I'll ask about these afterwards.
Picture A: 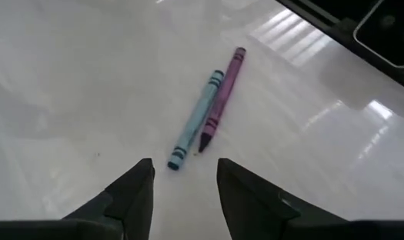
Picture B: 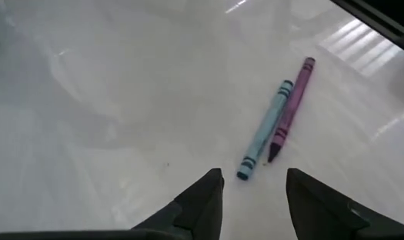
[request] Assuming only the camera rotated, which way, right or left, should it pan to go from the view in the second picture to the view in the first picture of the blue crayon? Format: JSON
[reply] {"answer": "right"}
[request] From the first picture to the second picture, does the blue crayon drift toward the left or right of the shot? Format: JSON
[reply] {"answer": "right"}
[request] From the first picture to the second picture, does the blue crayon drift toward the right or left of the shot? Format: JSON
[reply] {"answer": "right"}
